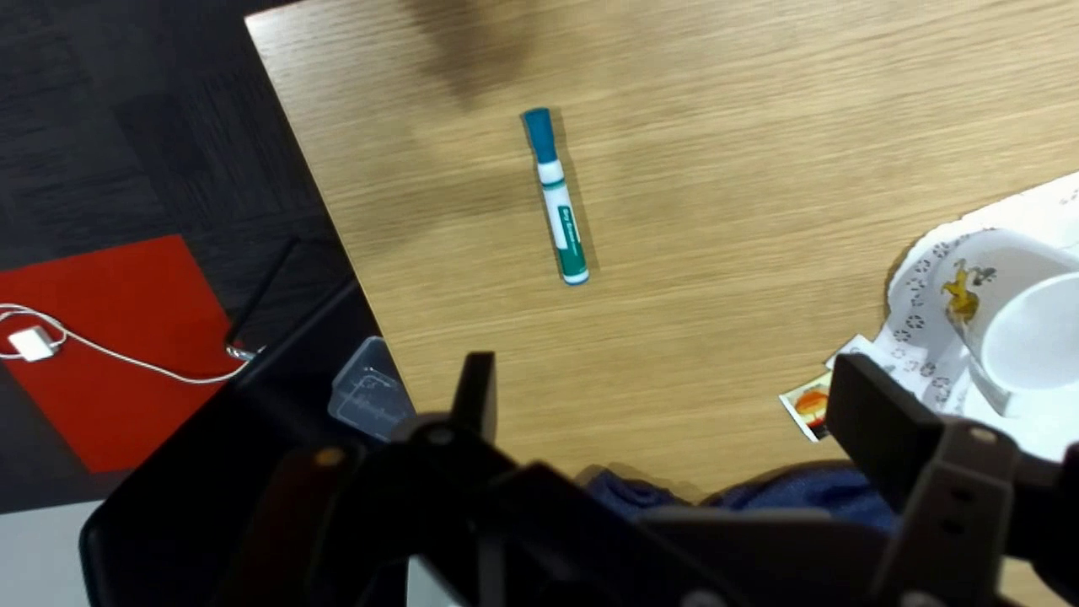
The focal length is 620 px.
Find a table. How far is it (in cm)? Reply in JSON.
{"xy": [716, 244], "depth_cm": 47.9}
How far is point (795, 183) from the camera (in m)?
0.452
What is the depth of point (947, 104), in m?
0.419
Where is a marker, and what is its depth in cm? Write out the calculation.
Pixel: (557, 199)
Edge pixels: (535, 109), (576, 285)
Apparent span = sqrt((576 - 535)^2 + (285 - 109)^2) = 181 px
Actual span ≈ 13.8 cm
Depth = focal length * actual span / apparent span = 620 * 13.8 / 181 = 47.3 cm
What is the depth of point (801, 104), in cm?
42.3
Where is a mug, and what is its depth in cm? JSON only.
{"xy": [1006, 304], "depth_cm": 40.0}
